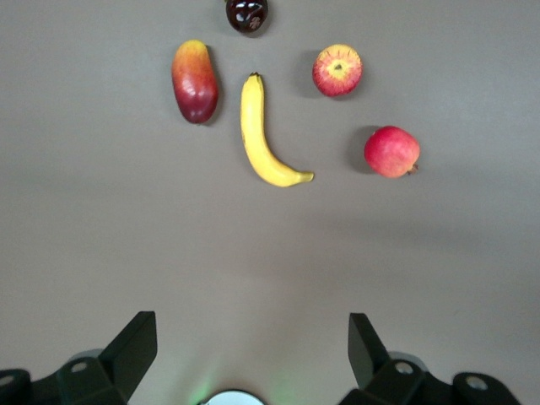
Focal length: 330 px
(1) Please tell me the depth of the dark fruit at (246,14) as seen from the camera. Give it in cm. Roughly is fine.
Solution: 46 cm
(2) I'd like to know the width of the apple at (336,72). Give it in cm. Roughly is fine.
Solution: 7 cm
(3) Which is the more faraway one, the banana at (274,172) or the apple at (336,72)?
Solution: the banana
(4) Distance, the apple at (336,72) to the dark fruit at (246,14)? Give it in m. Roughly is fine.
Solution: 0.15 m
